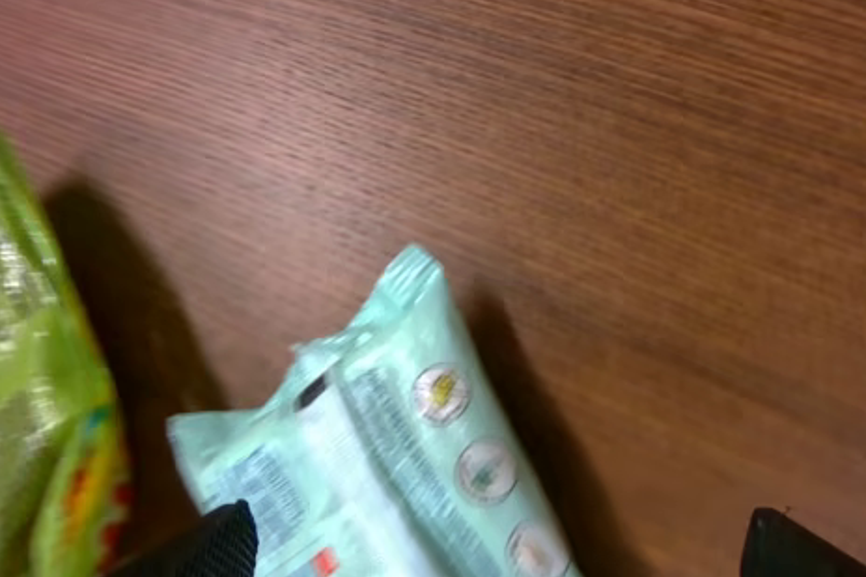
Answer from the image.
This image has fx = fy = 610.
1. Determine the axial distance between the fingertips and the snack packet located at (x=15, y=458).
around 5.5 centimetres
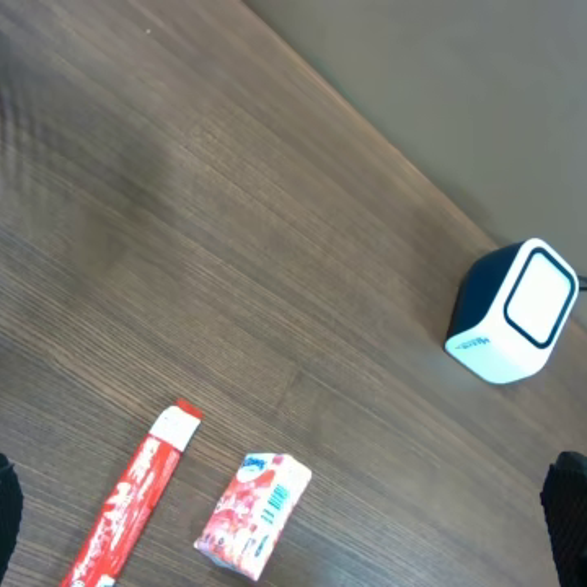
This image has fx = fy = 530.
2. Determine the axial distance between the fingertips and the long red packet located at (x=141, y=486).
around 17.5 centimetres
